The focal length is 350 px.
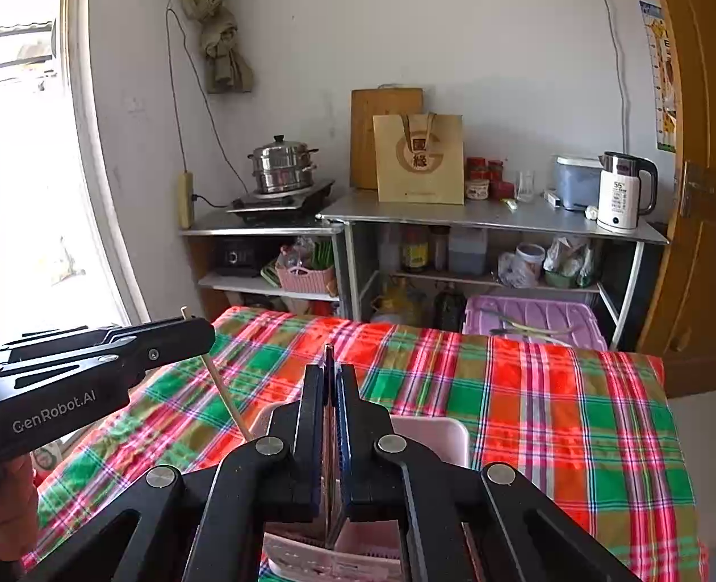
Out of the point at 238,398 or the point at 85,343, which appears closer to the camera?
the point at 85,343

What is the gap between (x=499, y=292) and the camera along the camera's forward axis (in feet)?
4.589

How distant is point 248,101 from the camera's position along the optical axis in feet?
4.835

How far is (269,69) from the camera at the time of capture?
1.374 m

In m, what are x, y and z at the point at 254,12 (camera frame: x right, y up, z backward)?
(-0.463, 1.347, -1.233)

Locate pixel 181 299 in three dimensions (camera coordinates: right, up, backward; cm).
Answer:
(-77.6, -3.9, -141.1)

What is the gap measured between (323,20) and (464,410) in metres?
1.591

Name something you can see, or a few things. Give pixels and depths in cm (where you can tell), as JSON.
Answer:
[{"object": "pink utensil basket", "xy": [436, 435], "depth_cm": 22.5}, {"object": "paper bag", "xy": [419, 157], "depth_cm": 114.1}, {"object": "pale wooden chopstick", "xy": [227, 398]}, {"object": "thin dark chopstick", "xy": [328, 359]}]

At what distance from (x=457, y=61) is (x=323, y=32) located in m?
0.603

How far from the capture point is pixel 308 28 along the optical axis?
1.241 metres

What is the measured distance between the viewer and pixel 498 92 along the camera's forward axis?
45.77 inches

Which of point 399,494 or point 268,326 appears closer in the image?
point 399,494

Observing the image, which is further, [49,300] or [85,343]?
[49,300]

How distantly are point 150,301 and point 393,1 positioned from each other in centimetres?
164.0

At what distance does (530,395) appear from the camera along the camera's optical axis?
15.92 inches

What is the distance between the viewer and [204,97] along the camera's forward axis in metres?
1.319

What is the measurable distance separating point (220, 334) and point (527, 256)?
1183mm

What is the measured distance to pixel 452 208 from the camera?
3.789 ft
